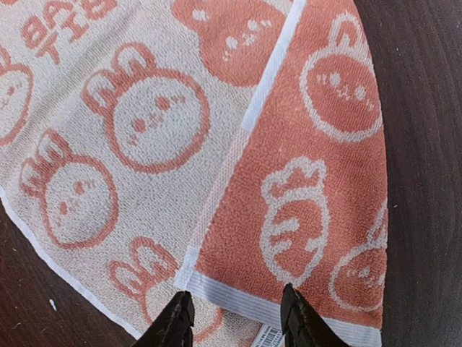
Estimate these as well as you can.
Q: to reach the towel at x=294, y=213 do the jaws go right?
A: yes
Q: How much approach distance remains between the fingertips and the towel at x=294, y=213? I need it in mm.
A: ~39 mm
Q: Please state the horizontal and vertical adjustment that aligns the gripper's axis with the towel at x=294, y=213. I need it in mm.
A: 28 mm right, 20 mm up
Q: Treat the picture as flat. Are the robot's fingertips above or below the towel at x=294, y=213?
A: below
